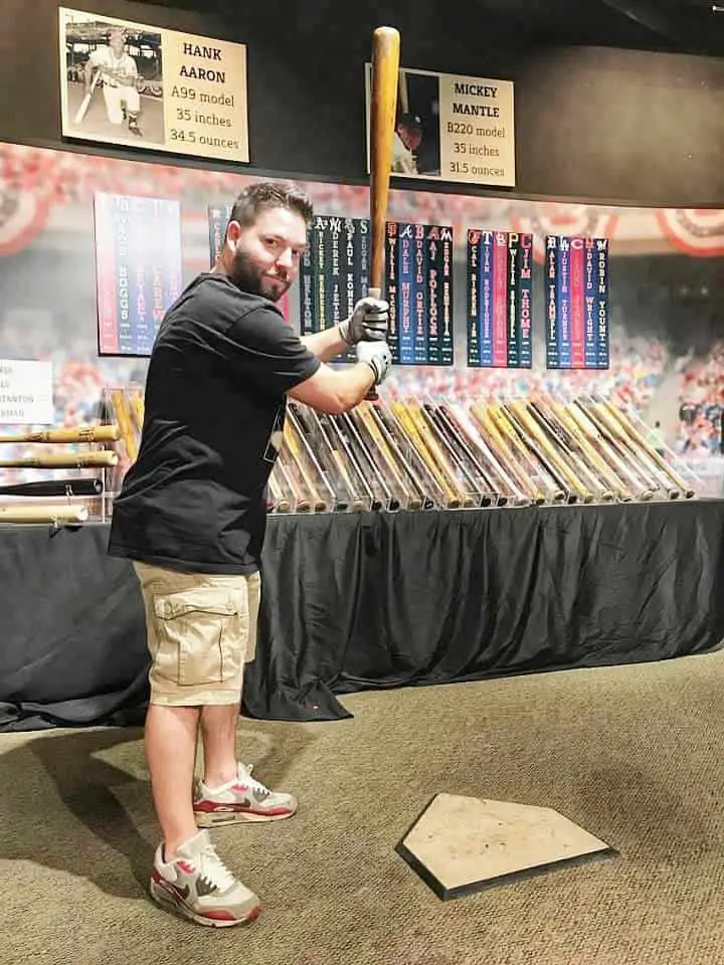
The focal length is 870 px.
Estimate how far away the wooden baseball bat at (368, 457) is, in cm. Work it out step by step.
Endpoints: (347, 414), (389, 510)
True size ≈ 40.8 cm
Size in the image = √((389 − 347)² + (510 − 414)²) = 105 px
Distance from the camera = focal length × true size ÷ size in the image = 870 × 40.8 ÷ 105 = 338.1 cm
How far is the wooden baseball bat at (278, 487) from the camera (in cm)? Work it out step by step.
Endpoints: (275, 465), (284, 513)
True size ≈ 17.4 cm
Size in the image = √((284 − 275)² + (513 − 465)²) = 49 px
Distance from the camera = focal length × true size ÷ size in the image = 870 × 17.4 ÷ 49 = 308.9 cm
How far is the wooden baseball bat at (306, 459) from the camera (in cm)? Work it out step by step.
Endpoints: (288, 408), (330, 511)
True size ≈ 41.9 cm
Size in the image = √((330 − 288)² + (511 − 408)²) = 111 px
Distance from the camera = focal length × true size ÷ size in the image = 870 × 41.9 ÷ 111 = 328.4 cm
